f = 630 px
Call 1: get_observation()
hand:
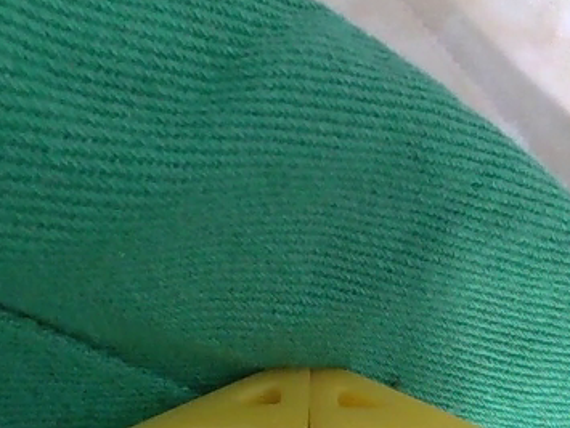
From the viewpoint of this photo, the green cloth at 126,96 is 0.071 metres away.
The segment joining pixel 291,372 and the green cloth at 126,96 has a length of 0.043 metres.
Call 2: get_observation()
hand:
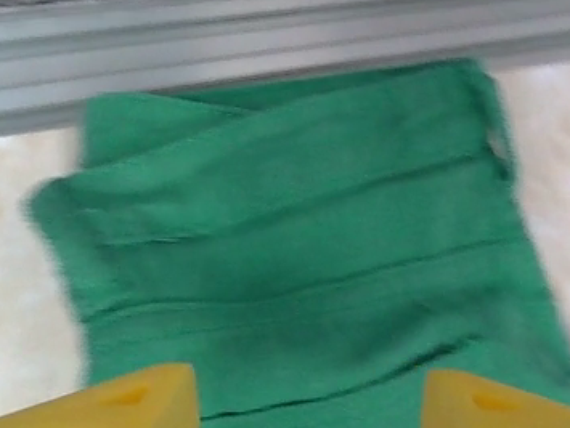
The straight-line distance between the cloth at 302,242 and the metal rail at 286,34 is 0.099 metres.
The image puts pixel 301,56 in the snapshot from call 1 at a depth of 0.076 metres.
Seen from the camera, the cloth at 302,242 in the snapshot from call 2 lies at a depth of 0.248 metres.
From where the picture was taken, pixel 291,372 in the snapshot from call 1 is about 0.088 metres away.
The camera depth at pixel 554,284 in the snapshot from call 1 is 0.094 metres.
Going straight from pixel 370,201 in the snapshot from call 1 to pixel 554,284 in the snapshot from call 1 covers 0.034 metres.
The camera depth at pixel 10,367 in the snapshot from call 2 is 0.222 metres.
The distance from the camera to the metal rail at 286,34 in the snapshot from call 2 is 0.282 metres.
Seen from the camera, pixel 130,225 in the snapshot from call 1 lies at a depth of 0.074 metres.
